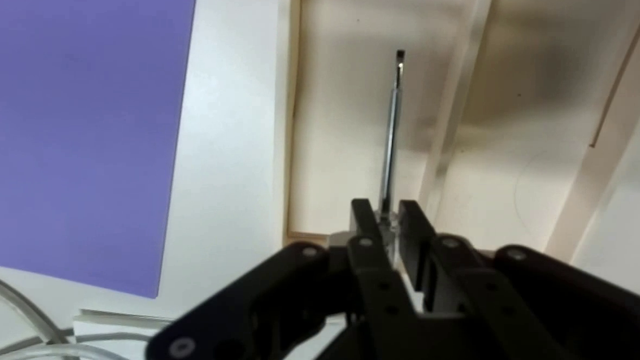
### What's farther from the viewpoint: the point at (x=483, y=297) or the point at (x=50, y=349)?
The point at (x=50, y=349).

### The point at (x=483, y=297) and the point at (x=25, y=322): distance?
33.7 centimetres.

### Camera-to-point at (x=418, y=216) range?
15.1 centimetres.

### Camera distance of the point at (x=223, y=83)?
22.0 centimetres.

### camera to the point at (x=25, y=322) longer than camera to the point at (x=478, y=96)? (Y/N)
Y.

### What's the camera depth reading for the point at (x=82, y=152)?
23.9 centimetres.

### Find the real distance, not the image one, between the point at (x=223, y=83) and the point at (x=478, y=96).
14.1 centimetres.

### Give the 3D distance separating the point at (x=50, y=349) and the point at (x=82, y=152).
17.1 centimetres.

